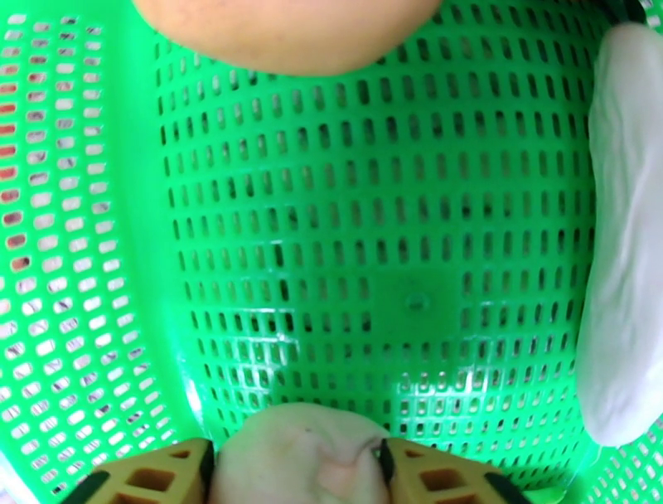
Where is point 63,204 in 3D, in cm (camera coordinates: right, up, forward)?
(-8.7, 1.9, 9.8)

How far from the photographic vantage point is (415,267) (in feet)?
0.335

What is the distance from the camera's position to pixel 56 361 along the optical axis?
9.6 centimetres

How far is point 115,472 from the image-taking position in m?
0.057

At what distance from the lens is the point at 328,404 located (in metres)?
0.128

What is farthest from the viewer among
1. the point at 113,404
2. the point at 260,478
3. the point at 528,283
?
the point at 113,404

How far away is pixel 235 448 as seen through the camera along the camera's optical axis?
7.9 centimetres

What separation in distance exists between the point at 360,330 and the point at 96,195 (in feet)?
0.353

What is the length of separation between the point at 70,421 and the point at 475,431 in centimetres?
16.1

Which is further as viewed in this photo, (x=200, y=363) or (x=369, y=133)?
(x=200, y=363)

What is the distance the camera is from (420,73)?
0.084m

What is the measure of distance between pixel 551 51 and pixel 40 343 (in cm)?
19.3

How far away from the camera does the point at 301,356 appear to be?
0.124 m

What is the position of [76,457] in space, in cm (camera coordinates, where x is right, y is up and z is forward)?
(-9.3, -8.0, 9.5)

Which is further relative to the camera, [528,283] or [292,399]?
[292,399]

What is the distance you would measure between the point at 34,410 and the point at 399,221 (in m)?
0.143

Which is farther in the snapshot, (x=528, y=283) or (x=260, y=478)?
(x=528, y=283)

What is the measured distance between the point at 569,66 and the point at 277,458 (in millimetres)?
138

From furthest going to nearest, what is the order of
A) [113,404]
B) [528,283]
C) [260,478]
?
[113,404]
[528,283]
[260,478]

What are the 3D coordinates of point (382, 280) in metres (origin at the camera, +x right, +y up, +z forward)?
(0.022, -0.007, 0.106)

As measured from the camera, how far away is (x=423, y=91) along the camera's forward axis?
0.085 m

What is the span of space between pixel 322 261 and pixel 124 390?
9.8cm

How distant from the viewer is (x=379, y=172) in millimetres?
97
